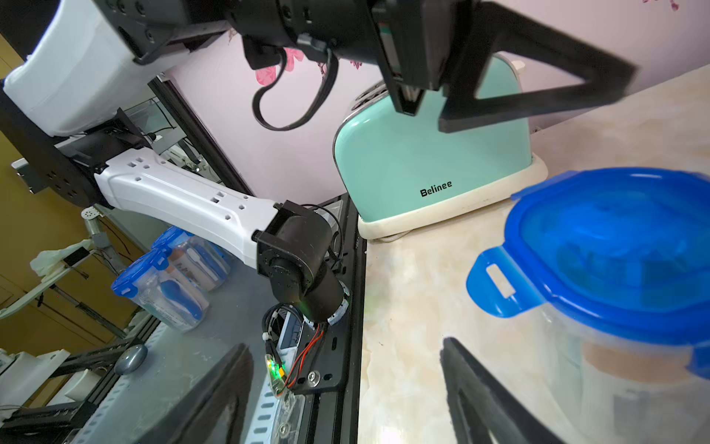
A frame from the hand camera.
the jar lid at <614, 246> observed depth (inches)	4.2
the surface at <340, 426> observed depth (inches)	9.7
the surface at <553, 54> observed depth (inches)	4.9
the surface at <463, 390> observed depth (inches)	3.2
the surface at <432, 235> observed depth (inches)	14.8
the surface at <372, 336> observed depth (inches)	11.7
